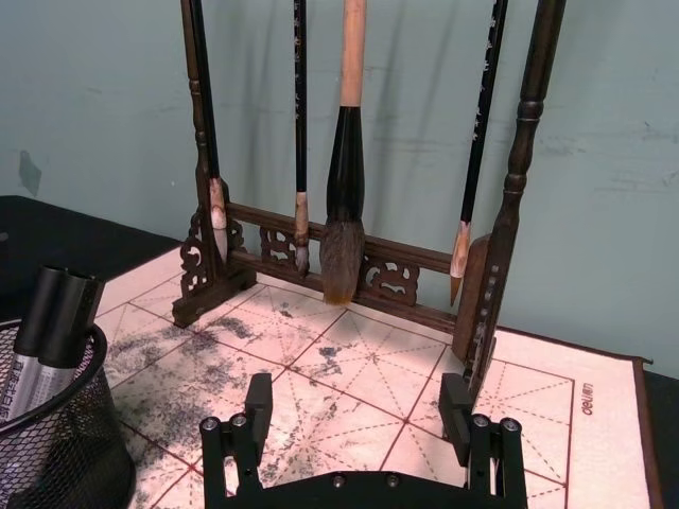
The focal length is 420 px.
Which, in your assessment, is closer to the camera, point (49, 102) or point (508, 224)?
point (508, 224)

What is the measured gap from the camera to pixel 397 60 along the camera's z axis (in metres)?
0.356

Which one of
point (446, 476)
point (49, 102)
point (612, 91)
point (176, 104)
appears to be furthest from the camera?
point (49, 102)

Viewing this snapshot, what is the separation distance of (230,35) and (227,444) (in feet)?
1.358

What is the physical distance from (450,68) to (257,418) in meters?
0.312

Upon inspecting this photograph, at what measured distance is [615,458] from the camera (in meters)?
0.259

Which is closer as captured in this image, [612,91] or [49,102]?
[612,91]

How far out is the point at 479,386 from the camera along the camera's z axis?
29.0 centimetres

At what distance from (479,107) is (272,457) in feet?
0.795

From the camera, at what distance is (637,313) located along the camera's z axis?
1.114 ft

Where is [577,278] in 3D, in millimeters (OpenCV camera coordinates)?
(204, 20, 352)

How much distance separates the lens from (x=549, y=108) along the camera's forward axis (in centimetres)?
31.9

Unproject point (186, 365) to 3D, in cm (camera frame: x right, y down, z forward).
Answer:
(-12.2, 9.0, 33.7)

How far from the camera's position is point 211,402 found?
0.991 ft

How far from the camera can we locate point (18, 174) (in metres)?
0.712

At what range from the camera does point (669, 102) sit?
28.4 centimetres

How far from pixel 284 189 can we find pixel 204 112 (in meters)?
0.152

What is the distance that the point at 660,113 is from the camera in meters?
0.289

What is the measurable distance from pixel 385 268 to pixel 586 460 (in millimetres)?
177

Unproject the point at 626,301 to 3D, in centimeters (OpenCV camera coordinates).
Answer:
(23.8, 3.9, 34.0)

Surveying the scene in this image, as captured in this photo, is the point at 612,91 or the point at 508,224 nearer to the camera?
the point at 508,224

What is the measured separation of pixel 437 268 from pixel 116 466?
22.6 centimetres

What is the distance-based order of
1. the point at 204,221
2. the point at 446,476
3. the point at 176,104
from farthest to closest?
the point at 176,104 → the point at 204,221 → the point at 446,476
